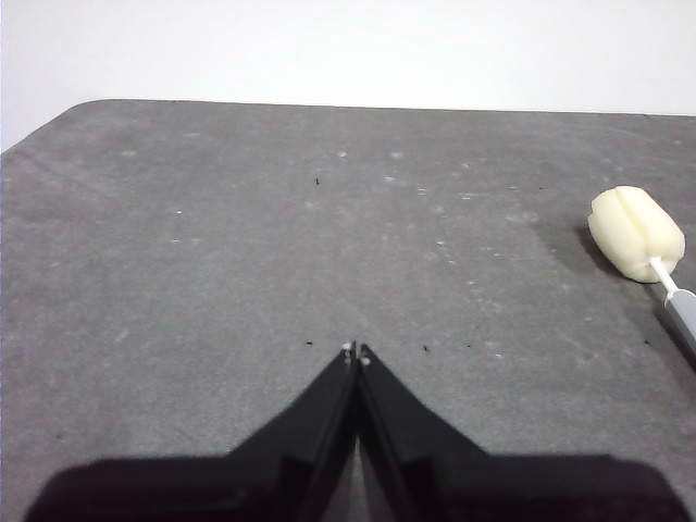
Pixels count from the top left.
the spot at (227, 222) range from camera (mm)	423
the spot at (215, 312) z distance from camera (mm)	321
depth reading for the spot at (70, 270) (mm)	354
